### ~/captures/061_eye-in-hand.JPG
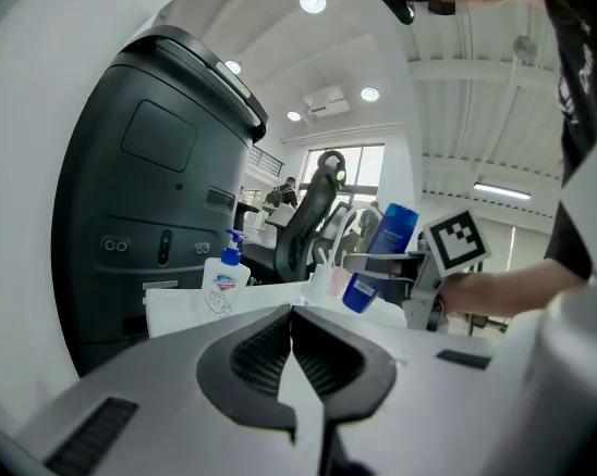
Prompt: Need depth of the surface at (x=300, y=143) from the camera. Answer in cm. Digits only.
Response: 640.2

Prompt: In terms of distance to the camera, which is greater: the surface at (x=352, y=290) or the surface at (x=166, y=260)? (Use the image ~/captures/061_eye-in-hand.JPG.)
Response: surface at (x=166, y=260)

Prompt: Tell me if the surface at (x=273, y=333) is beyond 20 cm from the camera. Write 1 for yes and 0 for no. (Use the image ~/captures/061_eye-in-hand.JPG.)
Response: 0

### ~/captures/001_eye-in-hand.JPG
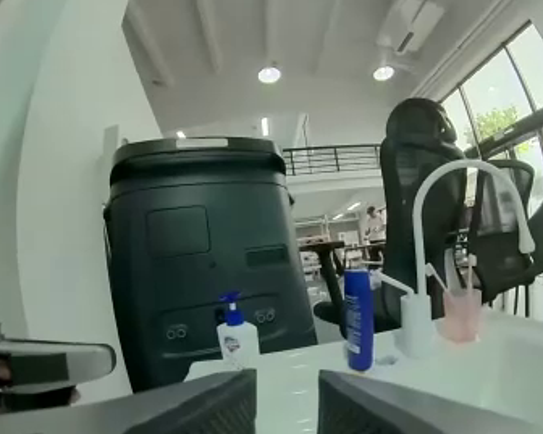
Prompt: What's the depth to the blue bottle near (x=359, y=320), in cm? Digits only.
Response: 36.9

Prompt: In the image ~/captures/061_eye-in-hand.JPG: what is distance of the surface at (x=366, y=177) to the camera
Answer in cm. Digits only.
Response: 494.6

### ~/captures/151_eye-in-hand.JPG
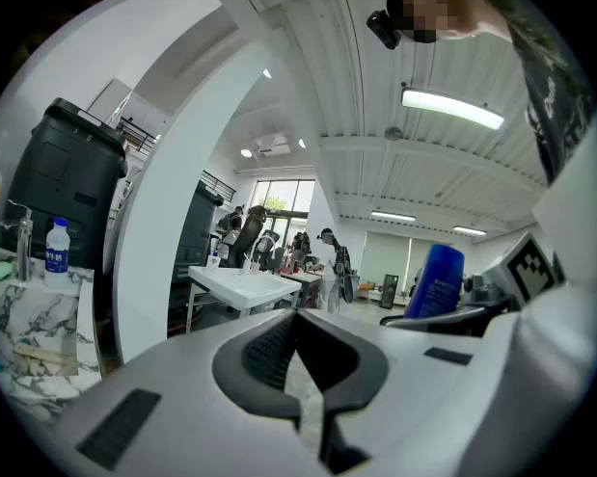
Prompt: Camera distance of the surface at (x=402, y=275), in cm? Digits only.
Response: 463.0

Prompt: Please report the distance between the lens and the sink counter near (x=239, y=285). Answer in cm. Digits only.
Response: 92.2

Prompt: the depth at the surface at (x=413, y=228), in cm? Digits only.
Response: 462.0

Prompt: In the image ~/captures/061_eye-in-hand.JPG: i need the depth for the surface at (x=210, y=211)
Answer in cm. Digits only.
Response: 44.6

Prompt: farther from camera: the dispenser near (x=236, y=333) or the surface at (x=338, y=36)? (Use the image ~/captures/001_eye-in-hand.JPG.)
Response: surface at (x=338, y=36)

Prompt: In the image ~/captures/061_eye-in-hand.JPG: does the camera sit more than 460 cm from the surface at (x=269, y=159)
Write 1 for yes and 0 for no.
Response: 1

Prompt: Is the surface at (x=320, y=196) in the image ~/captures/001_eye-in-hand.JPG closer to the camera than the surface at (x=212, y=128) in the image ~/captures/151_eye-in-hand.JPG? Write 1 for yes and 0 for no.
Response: 0

